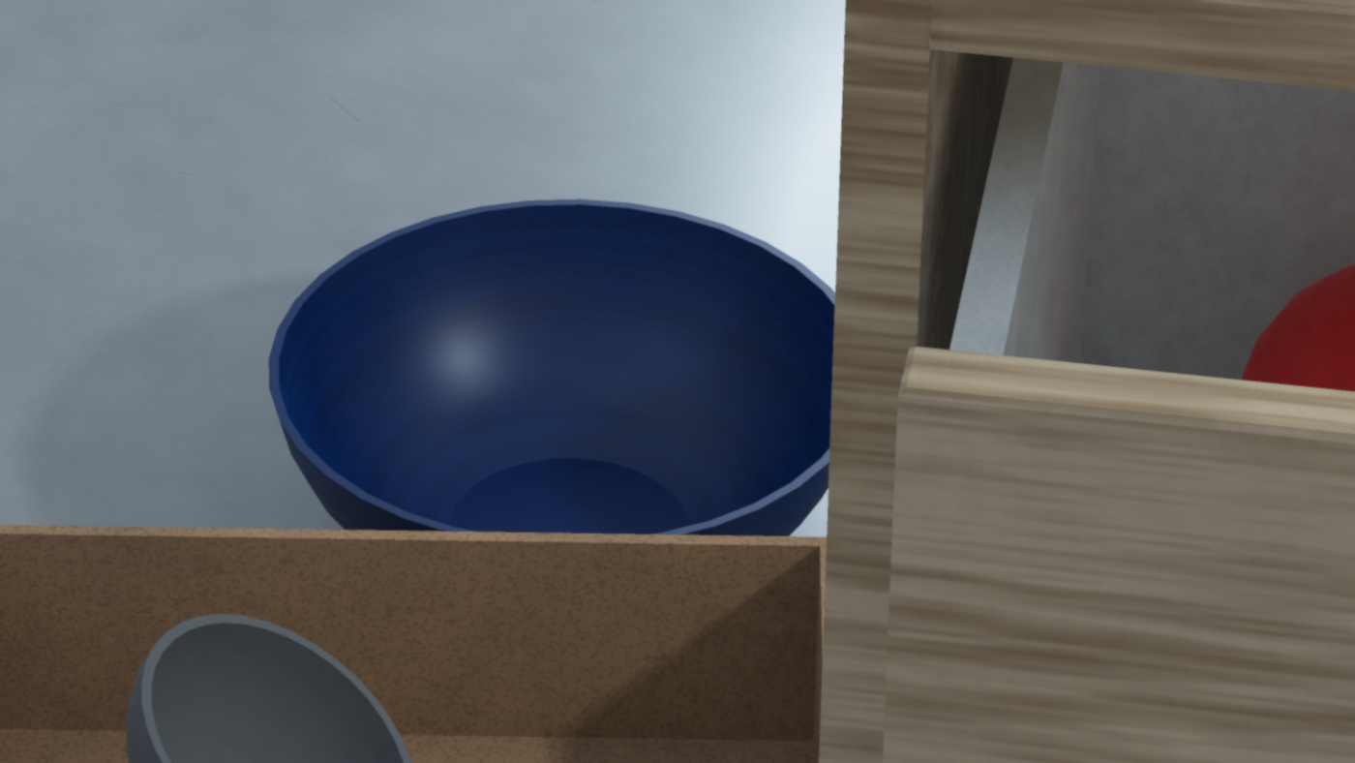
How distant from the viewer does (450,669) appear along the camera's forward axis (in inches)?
71.27

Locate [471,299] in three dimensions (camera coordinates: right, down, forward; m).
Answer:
(-0.065, -0.026, 1.945)

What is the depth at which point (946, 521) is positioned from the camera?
873mm

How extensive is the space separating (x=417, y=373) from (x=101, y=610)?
0.577 ft

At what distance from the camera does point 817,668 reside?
1.79 meters

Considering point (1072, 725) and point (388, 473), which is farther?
point (388, 473)

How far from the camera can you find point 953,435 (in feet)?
2.83

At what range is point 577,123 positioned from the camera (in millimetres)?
2101

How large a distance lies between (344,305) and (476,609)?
15.5 cm

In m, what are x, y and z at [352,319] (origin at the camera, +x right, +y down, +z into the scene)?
(-0.101, -0.019, 1.919)

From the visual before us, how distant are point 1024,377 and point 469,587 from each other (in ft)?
3.07

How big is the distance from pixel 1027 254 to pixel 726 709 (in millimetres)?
880

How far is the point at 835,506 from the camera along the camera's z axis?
0.98 meters

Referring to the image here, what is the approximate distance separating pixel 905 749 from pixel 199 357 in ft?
3.63

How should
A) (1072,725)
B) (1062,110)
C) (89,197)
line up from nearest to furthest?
1. (1072,725)
2. (1062,110)
3. (89,197)

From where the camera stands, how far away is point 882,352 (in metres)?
0.96

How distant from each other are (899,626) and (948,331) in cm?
14.3

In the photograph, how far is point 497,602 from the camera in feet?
5.89

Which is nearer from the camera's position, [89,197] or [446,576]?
[446,576]

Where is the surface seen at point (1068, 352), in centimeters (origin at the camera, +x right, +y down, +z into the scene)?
(6.8, -0.5, 107.5)

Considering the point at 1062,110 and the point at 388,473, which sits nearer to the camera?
the point at 1062,110

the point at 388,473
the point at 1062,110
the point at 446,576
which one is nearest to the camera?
the point at 1062,110

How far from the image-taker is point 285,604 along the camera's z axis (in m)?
1.80
